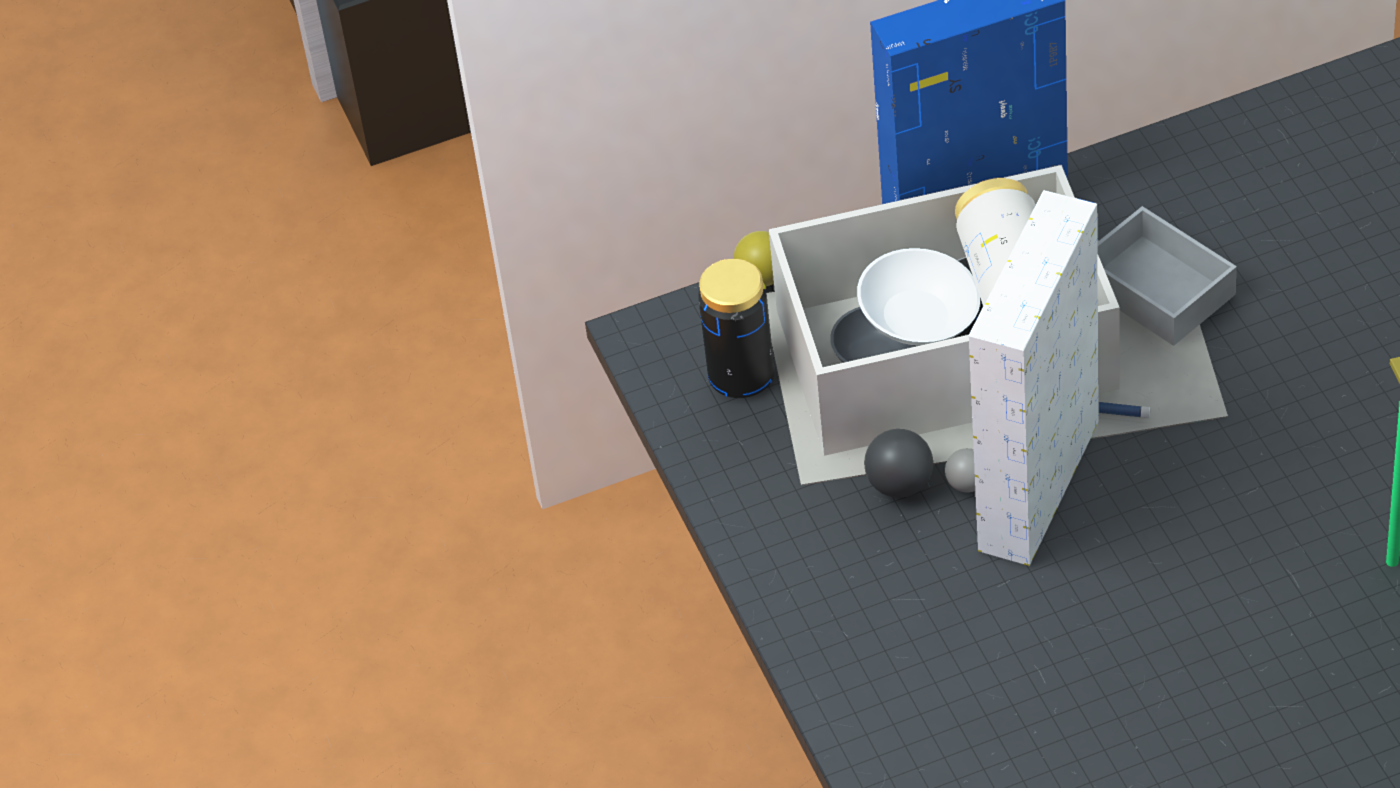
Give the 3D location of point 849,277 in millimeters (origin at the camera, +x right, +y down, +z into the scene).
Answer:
(150, -117, 3841)

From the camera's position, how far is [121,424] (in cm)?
469.5

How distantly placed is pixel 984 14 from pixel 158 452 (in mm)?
1410

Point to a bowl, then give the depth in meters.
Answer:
(918,296), 3.771 meters

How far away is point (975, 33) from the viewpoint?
145.46 inches

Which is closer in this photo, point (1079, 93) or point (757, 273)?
point (757, 273)

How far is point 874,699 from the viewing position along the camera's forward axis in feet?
11.61

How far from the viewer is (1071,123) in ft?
14.53

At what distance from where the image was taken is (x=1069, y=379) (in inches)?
140.87

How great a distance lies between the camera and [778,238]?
376.6 centimetres

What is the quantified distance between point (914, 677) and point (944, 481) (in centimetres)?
23.8

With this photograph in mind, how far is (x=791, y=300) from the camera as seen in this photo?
146.29 inches

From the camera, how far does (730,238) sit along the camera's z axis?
4.34 m

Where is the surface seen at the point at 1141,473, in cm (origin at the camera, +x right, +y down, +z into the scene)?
(42.7, 7.7, 368.9)

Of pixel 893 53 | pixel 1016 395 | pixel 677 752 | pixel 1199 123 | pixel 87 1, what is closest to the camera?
pixel 1016 395

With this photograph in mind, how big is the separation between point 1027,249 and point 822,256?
382 mm

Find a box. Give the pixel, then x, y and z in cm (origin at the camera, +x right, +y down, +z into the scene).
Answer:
(969, 93), at (26.5, -29.5, 375.1)

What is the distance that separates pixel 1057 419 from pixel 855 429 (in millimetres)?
231
